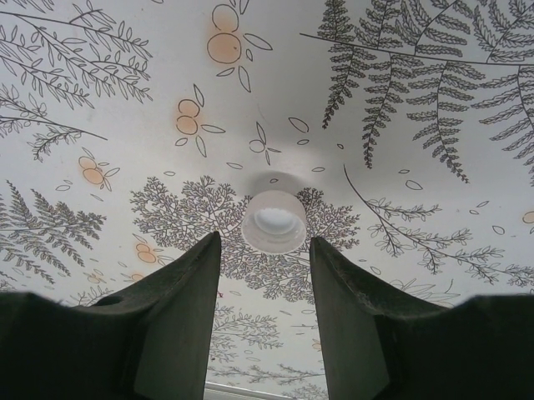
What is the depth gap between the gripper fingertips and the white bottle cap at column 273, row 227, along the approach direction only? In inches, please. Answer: 0.5
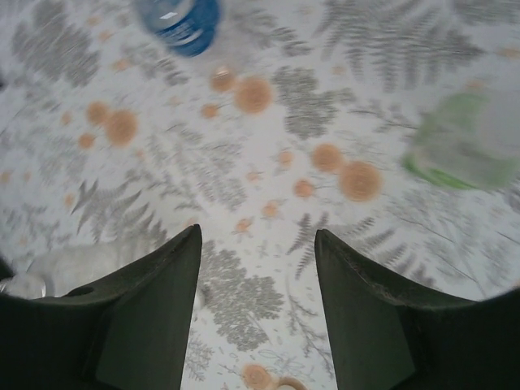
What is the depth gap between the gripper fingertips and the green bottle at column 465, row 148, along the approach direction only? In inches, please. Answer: 3.7
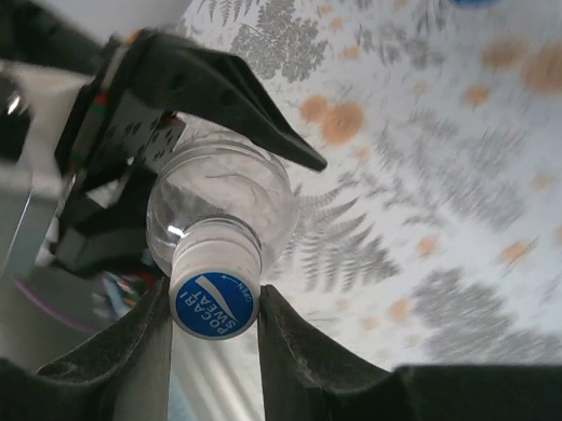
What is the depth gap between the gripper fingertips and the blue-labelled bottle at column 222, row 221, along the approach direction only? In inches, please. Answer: 0.8
